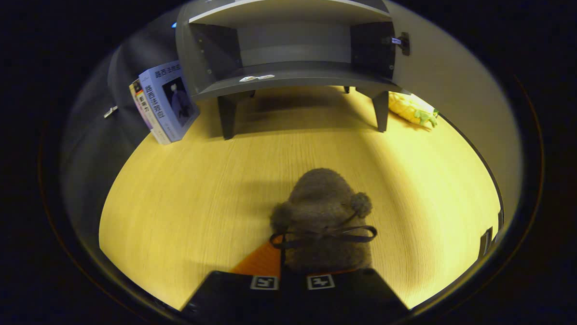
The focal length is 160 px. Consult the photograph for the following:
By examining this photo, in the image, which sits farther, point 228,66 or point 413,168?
point 228,66

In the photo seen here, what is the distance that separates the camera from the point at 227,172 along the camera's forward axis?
0.800ft

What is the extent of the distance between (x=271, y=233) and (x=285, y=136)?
0.197m

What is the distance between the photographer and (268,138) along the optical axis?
0.295 m

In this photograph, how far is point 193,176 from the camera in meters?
0.242

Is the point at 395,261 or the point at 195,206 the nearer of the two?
the point at 395,261

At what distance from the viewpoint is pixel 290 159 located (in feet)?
0.827

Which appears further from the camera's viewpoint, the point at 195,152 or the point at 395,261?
the point at 195,152

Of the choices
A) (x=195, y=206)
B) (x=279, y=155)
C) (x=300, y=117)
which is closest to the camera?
(x=195, y=206)

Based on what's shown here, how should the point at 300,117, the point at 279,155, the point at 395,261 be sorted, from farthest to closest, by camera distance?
the point at 300,117 > the point at 279,155 > the point at 395,261

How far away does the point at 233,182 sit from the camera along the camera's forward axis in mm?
228

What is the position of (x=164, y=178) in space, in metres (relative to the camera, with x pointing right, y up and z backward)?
(-0.251, -0.033, -0.247)

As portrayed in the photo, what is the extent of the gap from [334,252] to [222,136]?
315 mm

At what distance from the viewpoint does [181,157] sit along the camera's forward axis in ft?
0.927

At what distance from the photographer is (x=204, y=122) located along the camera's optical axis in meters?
0.371

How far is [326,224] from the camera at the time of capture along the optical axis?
0.367ft

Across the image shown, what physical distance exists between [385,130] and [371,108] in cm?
12.4

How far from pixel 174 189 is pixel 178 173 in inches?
1.68

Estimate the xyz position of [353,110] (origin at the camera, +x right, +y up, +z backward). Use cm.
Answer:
(16.0, 15.0, -35.3)

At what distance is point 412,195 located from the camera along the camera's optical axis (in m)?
0.181

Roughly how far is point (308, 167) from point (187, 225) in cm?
20.9

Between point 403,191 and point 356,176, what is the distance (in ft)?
0.270

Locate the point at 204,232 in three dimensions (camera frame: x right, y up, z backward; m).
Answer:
(-0.115, -0.106, -0.171)
